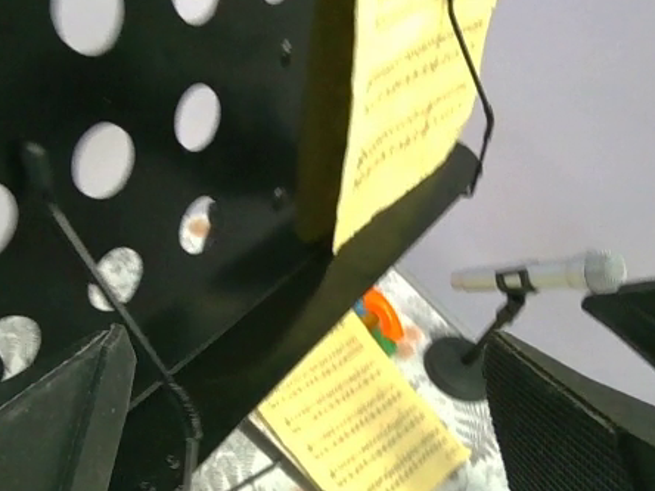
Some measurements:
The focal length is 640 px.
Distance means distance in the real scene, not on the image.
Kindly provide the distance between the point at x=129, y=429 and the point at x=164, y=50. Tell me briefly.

Approximately 0.134 m.

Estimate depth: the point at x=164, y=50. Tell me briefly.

It's about 0.190 m away.

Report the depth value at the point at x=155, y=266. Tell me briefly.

Approximately 0.223 m.

